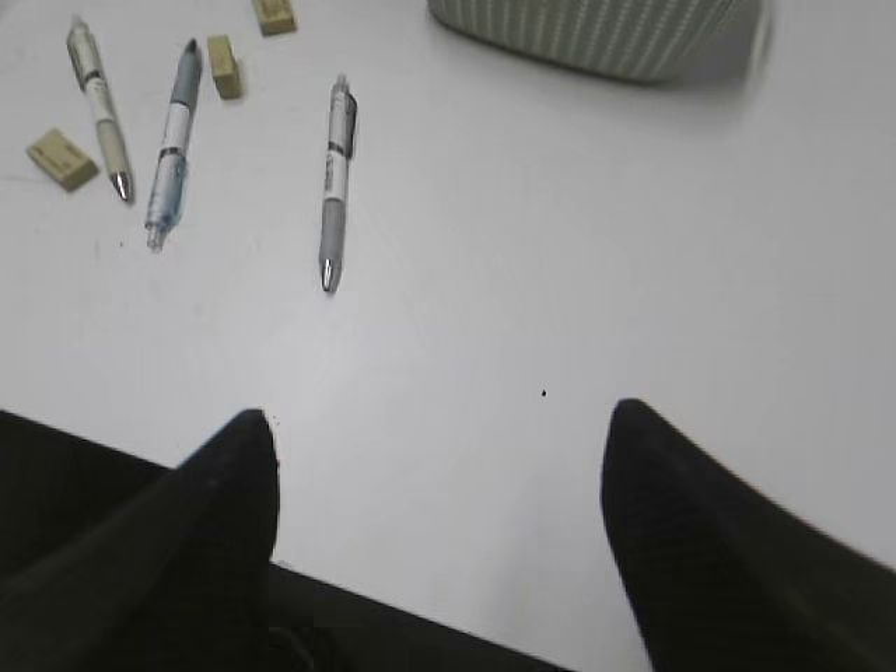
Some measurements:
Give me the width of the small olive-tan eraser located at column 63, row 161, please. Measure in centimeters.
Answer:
About 2.1 cm across.
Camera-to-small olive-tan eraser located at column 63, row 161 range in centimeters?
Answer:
37.9 cm or so.
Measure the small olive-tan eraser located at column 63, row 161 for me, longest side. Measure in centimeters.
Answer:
Roughly 3.4 cm.
